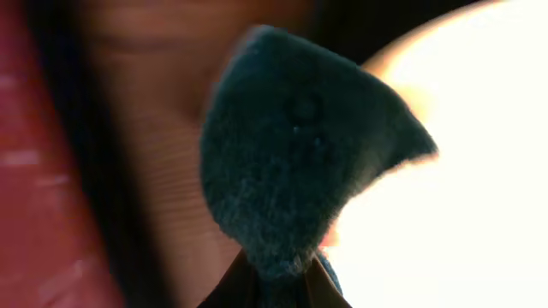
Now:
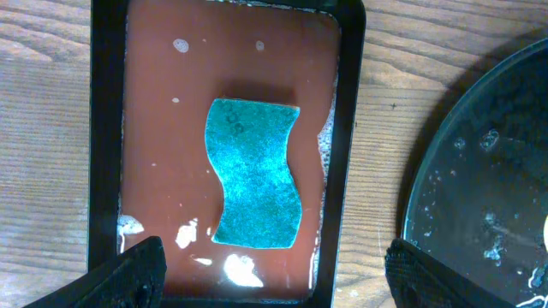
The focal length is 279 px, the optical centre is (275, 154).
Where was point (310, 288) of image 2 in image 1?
out of view
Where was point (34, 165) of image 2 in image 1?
out of view
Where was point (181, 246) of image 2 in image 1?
out of view
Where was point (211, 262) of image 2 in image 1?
out of view
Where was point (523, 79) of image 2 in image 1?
out of view
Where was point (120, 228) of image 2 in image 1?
out of view
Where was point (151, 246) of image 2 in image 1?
on the gripper
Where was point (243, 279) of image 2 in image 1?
out of view
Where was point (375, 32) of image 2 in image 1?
out of view
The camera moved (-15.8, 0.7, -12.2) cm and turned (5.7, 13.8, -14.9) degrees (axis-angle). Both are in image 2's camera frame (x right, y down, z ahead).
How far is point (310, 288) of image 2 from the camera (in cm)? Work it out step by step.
Match in image 1: out of view, so can't triangulate
Depth: about 25.7 cm
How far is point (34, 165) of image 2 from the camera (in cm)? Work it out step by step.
Match in image 1: out of view, so can't triangulate
Depth: about 22.7 cm
